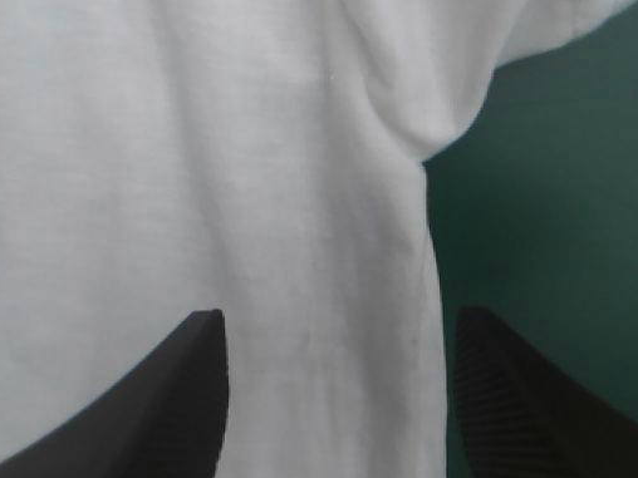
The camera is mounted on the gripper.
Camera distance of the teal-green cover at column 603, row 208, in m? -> 0.158 m
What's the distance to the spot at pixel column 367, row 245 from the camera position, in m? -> 0.167 m
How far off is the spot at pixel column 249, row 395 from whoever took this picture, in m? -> 0.180 m
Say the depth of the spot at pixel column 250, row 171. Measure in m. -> 0.167 m
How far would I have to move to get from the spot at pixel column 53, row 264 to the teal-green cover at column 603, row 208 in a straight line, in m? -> 0.150 m
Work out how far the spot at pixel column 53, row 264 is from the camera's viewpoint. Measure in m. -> 0.179 m
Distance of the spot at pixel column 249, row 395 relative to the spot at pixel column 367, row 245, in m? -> 0.055 m
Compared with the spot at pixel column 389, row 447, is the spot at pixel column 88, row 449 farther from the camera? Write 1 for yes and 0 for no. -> 0
